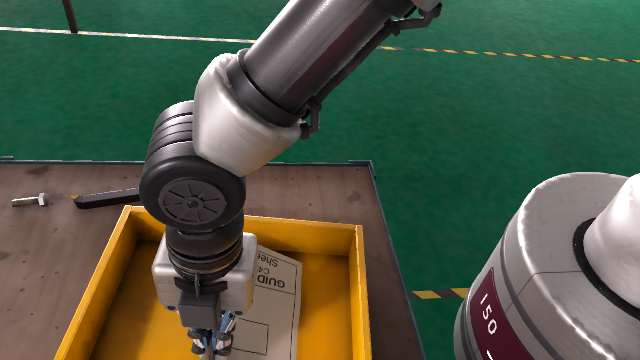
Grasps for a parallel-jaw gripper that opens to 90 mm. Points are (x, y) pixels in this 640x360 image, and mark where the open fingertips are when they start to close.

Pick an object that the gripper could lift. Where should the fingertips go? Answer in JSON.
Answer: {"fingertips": [[28, 218], [41, 190]]}

